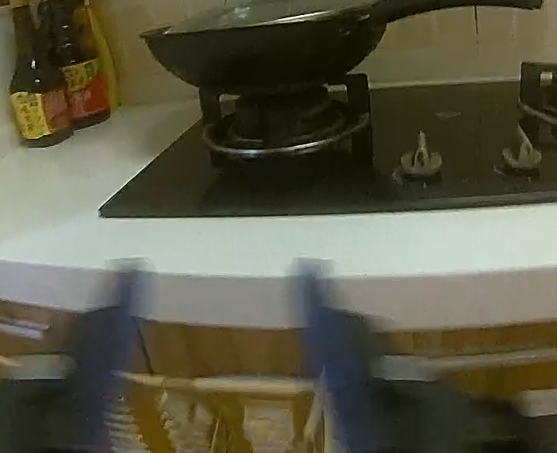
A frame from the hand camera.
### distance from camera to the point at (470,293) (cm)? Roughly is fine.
33 cm.

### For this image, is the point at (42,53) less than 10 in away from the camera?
No.

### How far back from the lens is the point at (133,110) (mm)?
I'd say 901 mm.

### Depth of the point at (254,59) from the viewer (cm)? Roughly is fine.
It's about 49 cm away.

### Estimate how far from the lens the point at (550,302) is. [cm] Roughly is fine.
Its depth is about 32 cm.

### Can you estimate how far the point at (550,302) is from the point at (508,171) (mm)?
Straight line: 153 mm.

